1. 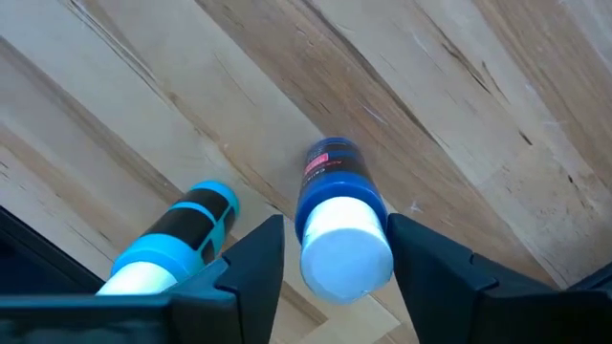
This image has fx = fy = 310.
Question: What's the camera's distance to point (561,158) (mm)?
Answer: ~173 millimeters

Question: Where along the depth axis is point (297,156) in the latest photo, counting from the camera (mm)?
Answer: ~179 millimeters

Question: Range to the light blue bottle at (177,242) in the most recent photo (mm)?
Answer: ~126 millimeters

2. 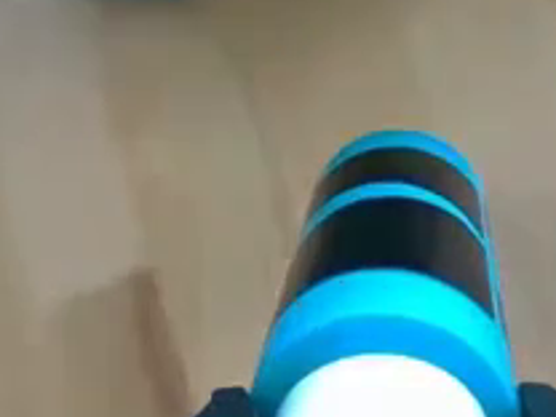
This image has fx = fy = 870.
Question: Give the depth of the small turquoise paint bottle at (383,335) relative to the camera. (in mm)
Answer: ~93 millimeters

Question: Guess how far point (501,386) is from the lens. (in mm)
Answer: ~92 millimeters

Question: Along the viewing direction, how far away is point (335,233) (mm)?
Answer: ~116 millimeters

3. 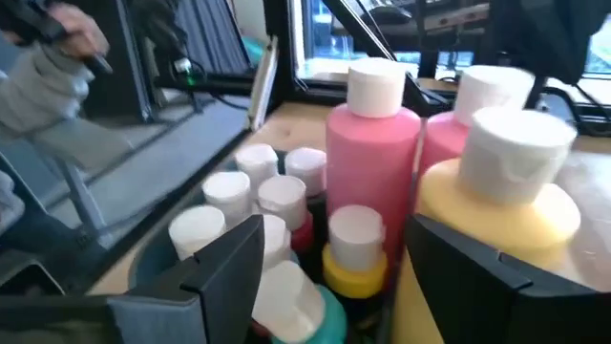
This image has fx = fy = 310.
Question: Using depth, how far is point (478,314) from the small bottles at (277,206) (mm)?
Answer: ~112 millimeters

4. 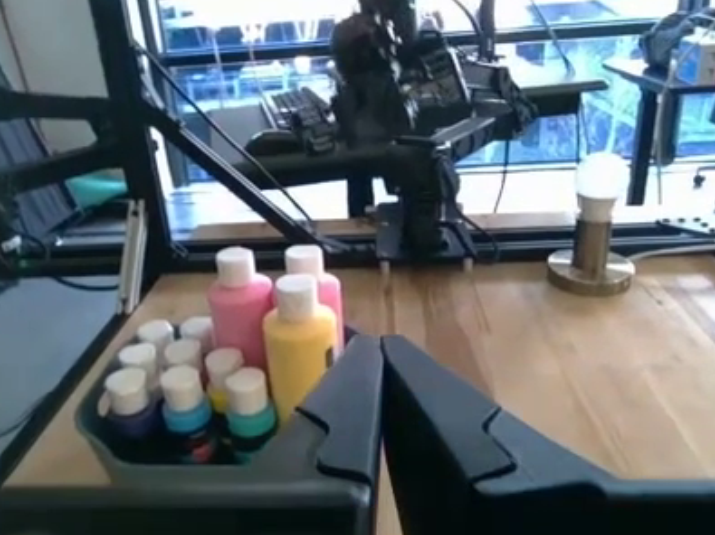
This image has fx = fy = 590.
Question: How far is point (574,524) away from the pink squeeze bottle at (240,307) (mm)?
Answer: ~398 millimeters

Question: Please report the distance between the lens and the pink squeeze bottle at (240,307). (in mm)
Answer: ~425 millimeters

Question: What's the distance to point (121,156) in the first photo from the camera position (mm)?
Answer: ~183 millimeters

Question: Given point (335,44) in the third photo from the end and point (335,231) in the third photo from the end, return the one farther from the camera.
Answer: point (335,44) in the third photo from the end

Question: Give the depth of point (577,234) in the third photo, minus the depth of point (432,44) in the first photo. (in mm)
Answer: 116 millimeters

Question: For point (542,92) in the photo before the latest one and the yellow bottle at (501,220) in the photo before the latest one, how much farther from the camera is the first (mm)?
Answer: ~336 millimeters

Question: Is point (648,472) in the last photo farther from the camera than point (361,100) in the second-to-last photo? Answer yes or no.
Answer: yes

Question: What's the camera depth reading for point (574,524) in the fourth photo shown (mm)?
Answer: ~41 millimeters

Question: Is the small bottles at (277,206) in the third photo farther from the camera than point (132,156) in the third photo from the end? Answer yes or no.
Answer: no

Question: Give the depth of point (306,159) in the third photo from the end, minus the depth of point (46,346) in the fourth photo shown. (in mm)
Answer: -1888 millimeters

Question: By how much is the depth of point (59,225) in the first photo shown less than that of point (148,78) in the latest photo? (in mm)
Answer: 511 millimeters

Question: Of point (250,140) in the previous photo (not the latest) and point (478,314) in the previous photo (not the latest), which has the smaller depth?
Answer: point (478,314) in the previous photo (not the latest)

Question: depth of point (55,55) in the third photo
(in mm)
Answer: ~512 millimeters

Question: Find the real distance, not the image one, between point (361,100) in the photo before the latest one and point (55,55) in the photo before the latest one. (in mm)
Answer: ~604 millimeters

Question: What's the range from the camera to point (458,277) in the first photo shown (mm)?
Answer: ~64 millimeters

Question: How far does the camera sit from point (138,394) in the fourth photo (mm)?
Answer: ~397 millimeters

